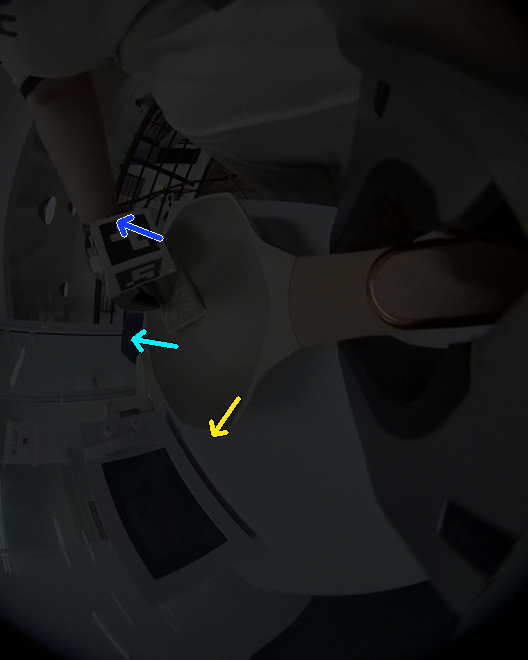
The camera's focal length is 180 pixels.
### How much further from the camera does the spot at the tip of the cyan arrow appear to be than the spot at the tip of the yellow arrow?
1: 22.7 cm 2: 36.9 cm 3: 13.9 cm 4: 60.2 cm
2

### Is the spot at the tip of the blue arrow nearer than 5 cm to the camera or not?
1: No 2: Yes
1

